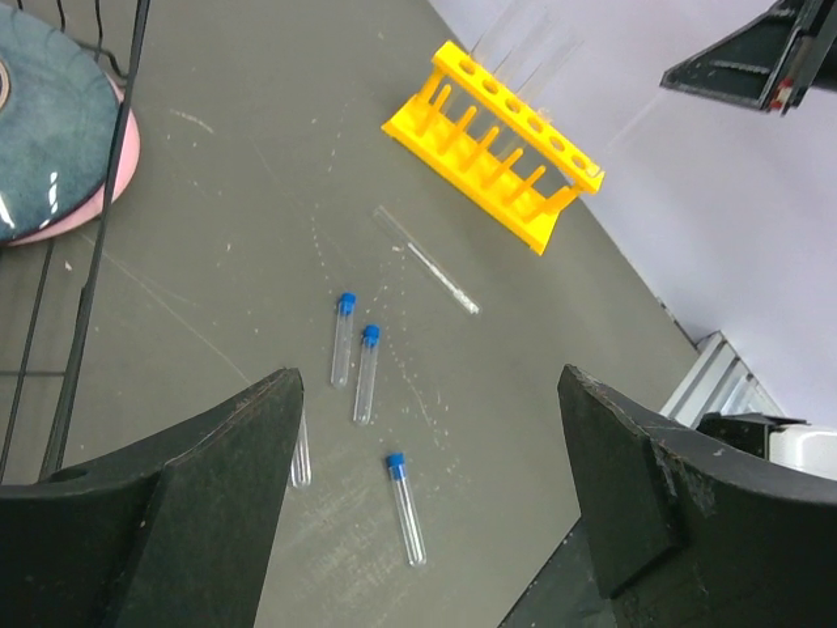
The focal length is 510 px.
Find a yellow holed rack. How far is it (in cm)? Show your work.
Position in the image: (437, 138)
Edges: (422, 89), (567, 205)
Size in pixels = sqrt((567 - 422)^2 + (205 - 89)^2) = 186 px
Real size ≈ 21.5 cm
Depth = focal length * real size / size in pixels = 510 * 21.5 / 186 = 59.0 cm
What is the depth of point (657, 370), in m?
0.629
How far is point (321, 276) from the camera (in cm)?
45.5
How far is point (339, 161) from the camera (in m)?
0.523
